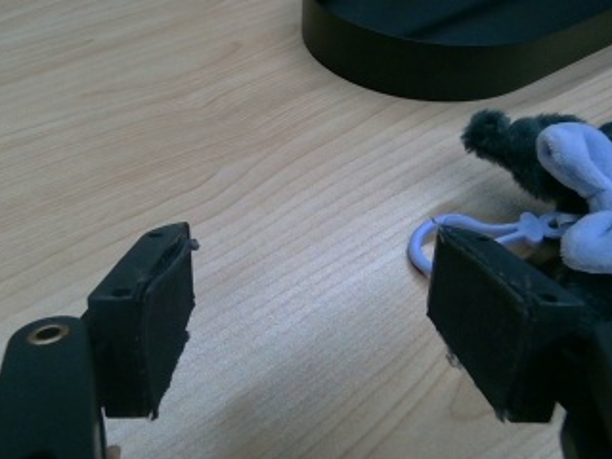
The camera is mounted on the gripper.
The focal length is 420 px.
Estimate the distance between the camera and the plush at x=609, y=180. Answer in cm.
13.0 cm
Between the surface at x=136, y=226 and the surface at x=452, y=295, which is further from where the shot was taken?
The surface at x=136, y=226
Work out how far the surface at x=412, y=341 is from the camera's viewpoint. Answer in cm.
14.0 cm
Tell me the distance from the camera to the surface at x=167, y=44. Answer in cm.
25.0 cm
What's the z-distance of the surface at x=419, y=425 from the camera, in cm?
12.4 cm
